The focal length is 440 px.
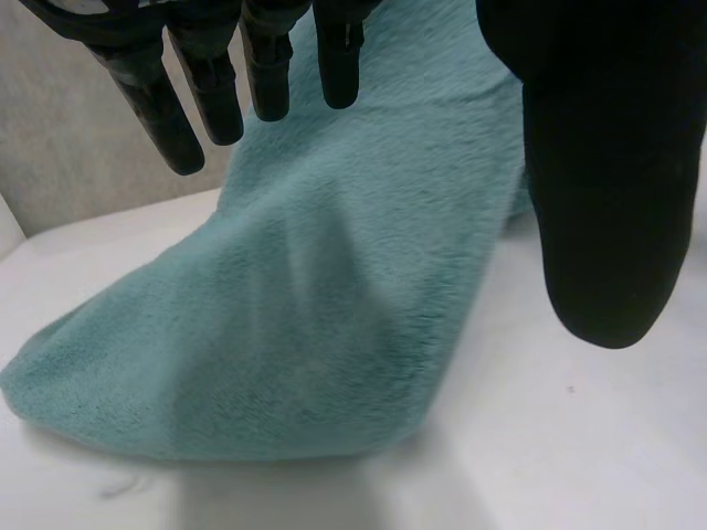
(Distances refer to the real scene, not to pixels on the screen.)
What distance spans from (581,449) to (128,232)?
0.587 m

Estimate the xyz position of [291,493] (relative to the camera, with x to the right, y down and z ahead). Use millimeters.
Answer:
(-28, 99, 191)

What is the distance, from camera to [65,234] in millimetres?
632

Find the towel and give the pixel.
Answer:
[310,332]

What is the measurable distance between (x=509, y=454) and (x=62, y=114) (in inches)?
28.23

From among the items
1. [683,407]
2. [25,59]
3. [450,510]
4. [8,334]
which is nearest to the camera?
[450,510]

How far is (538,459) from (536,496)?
0.020 m

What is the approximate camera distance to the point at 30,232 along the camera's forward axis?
0.670 m

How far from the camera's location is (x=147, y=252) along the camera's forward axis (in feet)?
1.685

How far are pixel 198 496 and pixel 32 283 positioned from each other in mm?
422

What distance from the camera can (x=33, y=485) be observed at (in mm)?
217

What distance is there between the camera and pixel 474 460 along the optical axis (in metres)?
0.201

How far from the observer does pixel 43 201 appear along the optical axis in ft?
2.168

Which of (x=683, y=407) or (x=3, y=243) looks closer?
(x=683, y=407)

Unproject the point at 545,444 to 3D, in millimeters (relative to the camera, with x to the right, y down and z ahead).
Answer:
(89, 82, 202)

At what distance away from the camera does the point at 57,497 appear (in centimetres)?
20.6

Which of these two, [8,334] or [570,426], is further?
[8,334]

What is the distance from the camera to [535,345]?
0.840 feet
